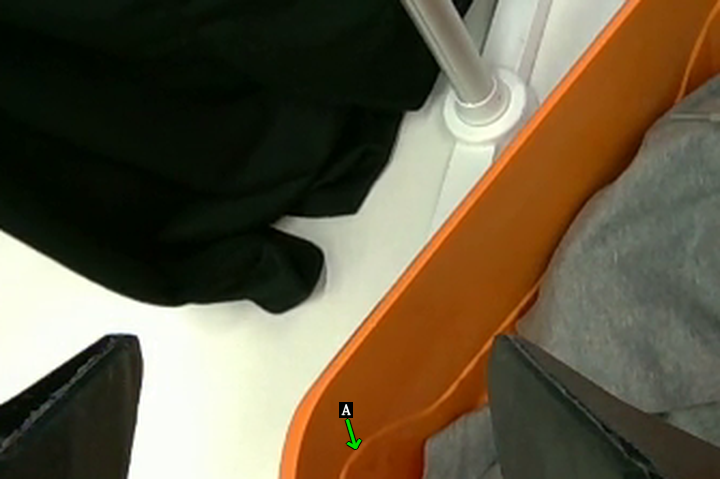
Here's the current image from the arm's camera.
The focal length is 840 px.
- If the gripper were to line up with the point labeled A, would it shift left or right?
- Right.
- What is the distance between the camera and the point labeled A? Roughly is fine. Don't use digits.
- Three hundred eighty-nine millimetres.
